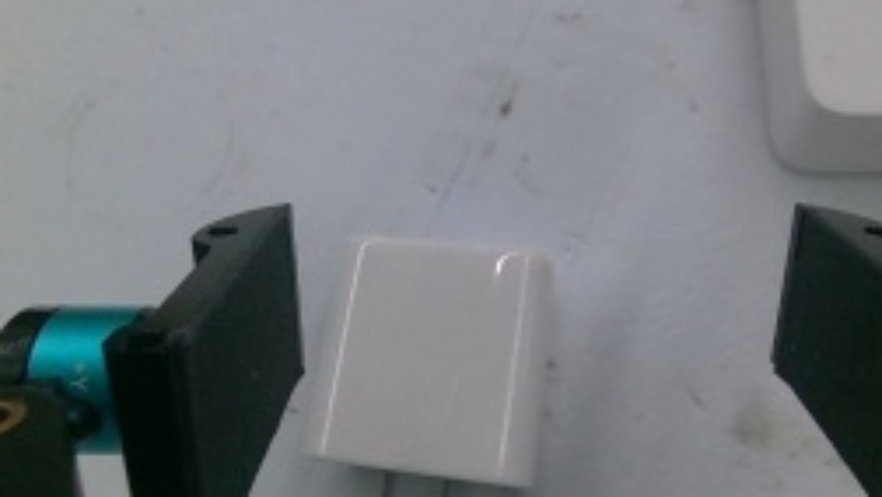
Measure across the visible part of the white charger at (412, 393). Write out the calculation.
True size ≈ 4.6 cm
Edge pixels: (315, 383), (538, 407)
Size in pixels = √((538 - 315)² + (407 - 383)²) = 224 px
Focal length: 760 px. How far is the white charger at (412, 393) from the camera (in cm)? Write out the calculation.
Depth = focal length · true size / size in pixels = 760 · 4.6 / 224 = 15.6 cm
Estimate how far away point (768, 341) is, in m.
0.17
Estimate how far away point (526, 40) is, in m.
0.21
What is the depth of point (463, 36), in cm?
21.2
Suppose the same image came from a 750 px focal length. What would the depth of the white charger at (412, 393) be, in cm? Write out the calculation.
Depth = focal length · true size / size in pixels = 750 · 4.6 / 224 = 15.4 cm
